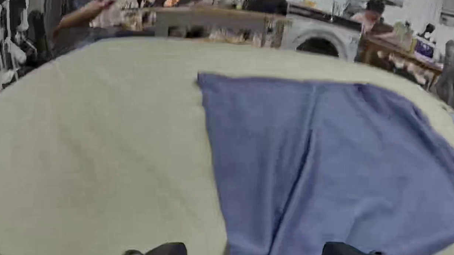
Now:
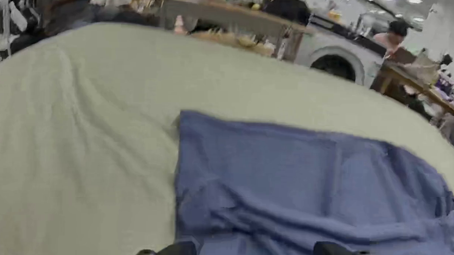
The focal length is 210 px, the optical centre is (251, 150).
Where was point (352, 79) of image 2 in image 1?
[335, 55]
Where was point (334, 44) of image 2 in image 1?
[314, 28]
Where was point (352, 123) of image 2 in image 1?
[331, 78]
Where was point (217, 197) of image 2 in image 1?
[232, 106]
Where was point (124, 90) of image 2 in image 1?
[152, 70]
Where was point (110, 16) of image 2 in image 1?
[109, 34]
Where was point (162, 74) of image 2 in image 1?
[176, 61]
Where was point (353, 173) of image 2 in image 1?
[329, 99]
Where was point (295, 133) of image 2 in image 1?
[282, 81]
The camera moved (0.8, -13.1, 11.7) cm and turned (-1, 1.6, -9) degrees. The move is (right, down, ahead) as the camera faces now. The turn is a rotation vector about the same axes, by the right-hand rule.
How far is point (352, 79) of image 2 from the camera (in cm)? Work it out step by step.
Match in image 1: (335, 55)
Lens distortion: too large to triangulate
Estimated depth ≈ 129.4 cm
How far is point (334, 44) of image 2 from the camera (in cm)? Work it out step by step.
Match in image 1: (314, 28)
Lens distortion: too large to triangulate
Estimated depth ≈ 113.9 cm
